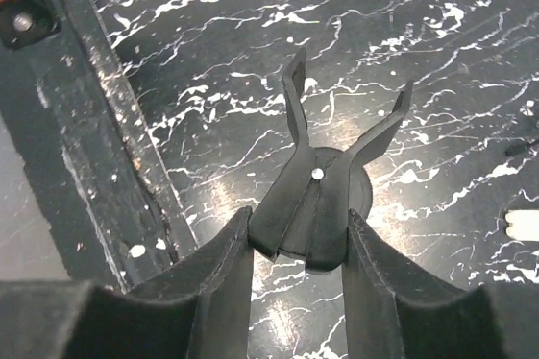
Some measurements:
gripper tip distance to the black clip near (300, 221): 16 millimetres
